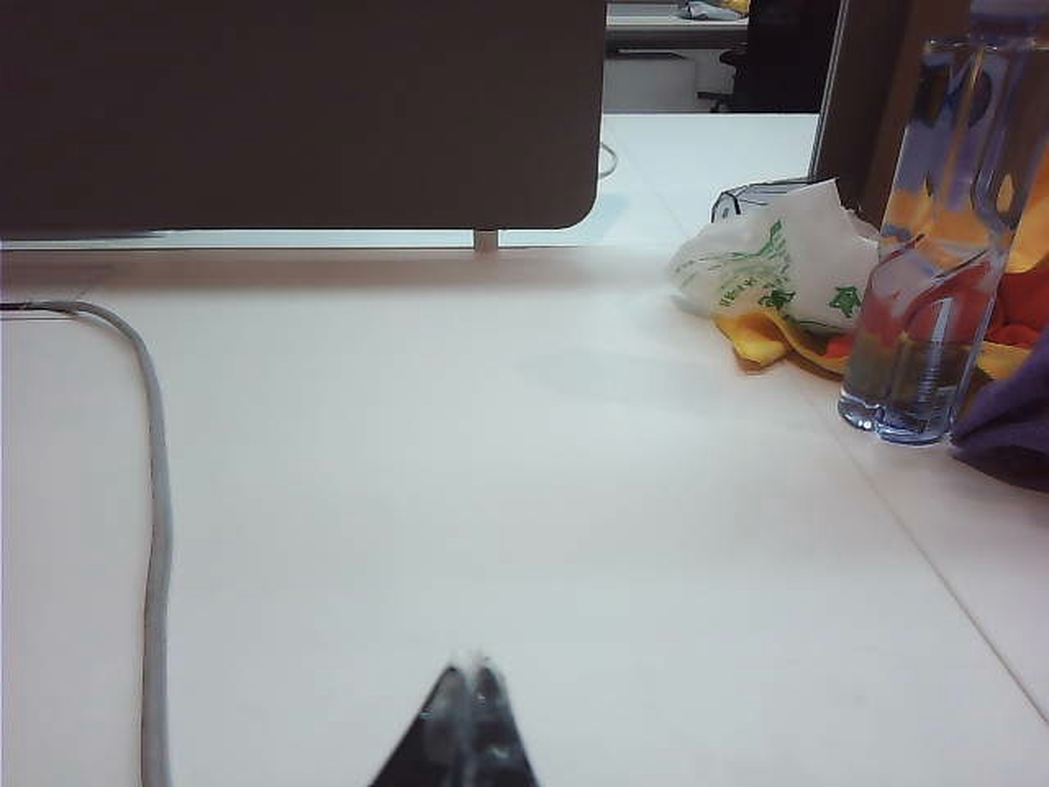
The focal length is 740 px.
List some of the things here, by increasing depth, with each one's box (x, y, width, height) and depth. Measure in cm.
1. gray cable: [0, 300, 172, 487]; 25.2 cm
2. clear plastic bottle: [838, 0, 211, 444]; 34.7 cm
3. purple cloth: [952, 330, 97, 162]; 38.9 cm
4. white plastic bag: [667, 180, 210, 153]; 48.8 cm
5. yellow cloth: [715, 310, 314, 69]; 52.5 cm
6. black partition panel: [0, 0, 605, 236]; 61.6 cm

